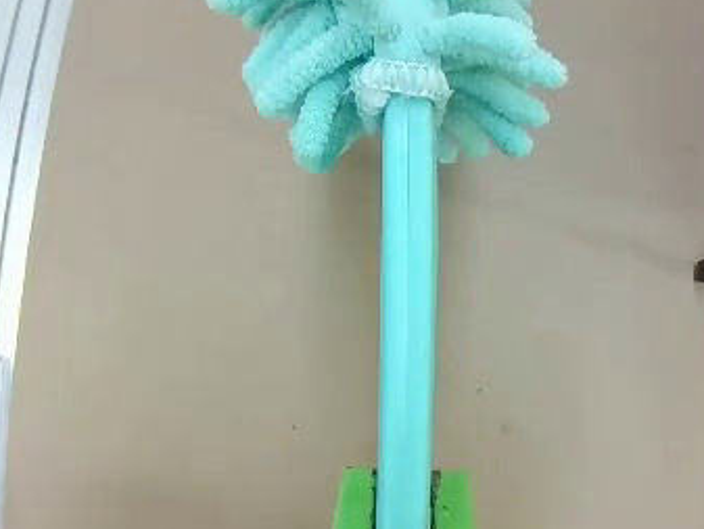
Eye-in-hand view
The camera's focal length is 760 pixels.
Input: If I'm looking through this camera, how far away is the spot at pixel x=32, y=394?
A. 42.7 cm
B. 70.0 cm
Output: A
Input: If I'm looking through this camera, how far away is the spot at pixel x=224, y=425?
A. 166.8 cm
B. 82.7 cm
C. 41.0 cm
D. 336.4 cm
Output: C
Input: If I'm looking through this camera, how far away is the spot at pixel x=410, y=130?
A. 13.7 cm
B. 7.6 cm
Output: A
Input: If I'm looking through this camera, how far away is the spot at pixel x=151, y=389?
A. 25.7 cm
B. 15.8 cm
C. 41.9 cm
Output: C
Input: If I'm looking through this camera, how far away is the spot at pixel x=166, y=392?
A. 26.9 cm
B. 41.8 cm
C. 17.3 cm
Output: B
